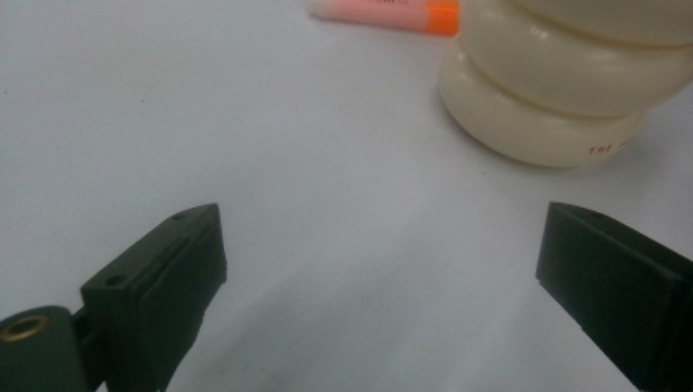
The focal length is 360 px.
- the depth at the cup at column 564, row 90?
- about 13.7 cm
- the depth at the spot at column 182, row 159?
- about 16.0 cm
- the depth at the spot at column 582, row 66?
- about 12.9 cm
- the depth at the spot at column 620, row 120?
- about 15.2 cm
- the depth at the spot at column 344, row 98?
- about 19.5 cm
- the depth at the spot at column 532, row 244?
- about 15.1 cm
